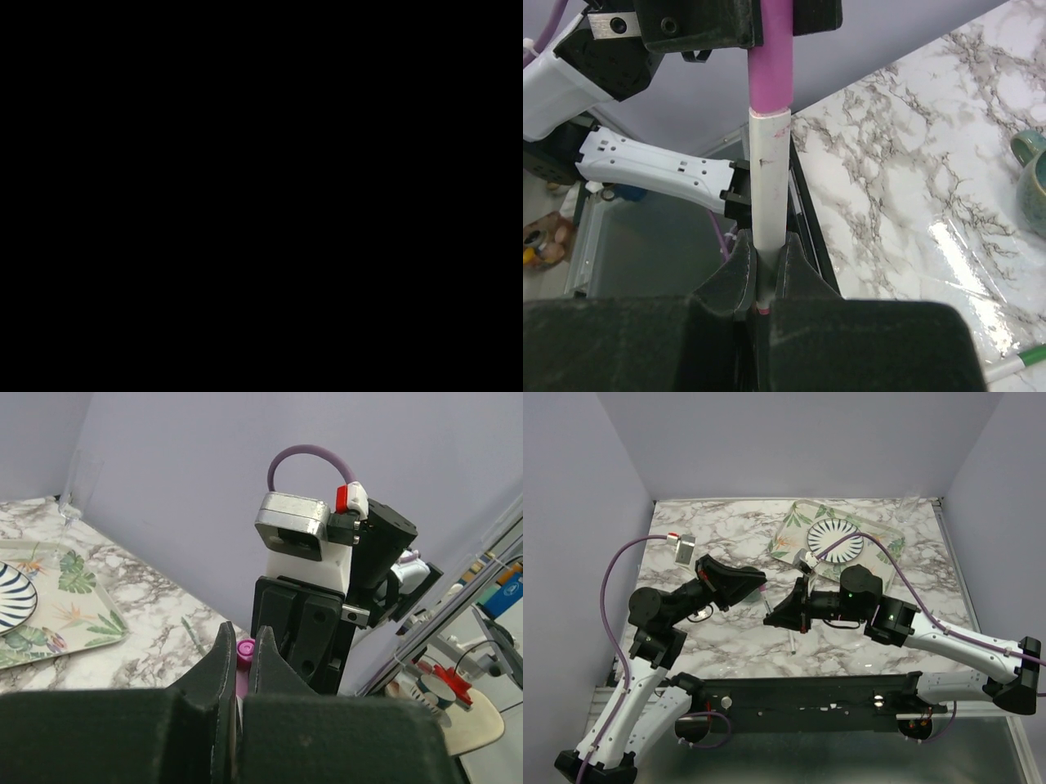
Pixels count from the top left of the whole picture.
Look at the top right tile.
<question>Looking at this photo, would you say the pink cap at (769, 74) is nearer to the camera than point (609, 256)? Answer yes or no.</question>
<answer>Yes</answer>
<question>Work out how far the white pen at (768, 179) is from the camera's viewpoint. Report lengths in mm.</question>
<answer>104mm</answer>
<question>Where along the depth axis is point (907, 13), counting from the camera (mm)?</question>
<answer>586mm</answer>
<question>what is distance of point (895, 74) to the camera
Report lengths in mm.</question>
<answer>601mm</answer>
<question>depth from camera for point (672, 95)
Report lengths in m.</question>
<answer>0.641m</answer>
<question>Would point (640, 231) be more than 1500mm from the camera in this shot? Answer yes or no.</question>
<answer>No</answer>
